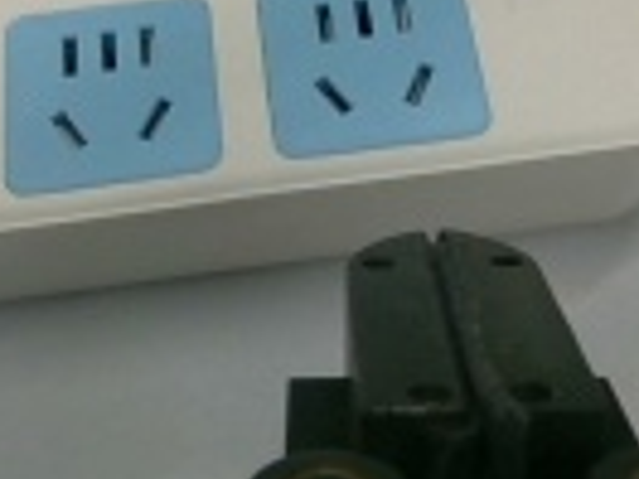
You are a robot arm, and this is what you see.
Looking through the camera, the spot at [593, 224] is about 18.7 cm away.
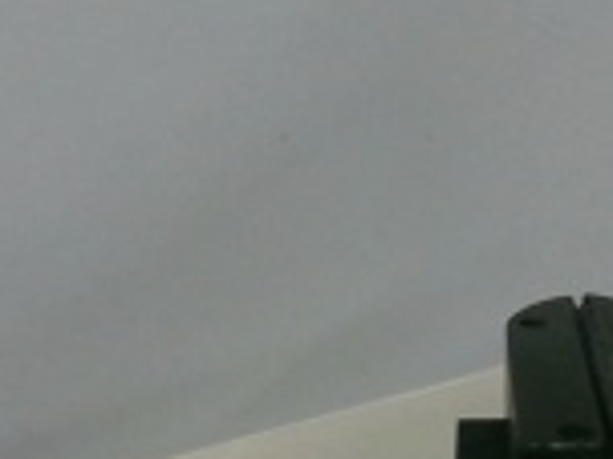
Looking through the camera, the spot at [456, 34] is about 17.4 cm away.
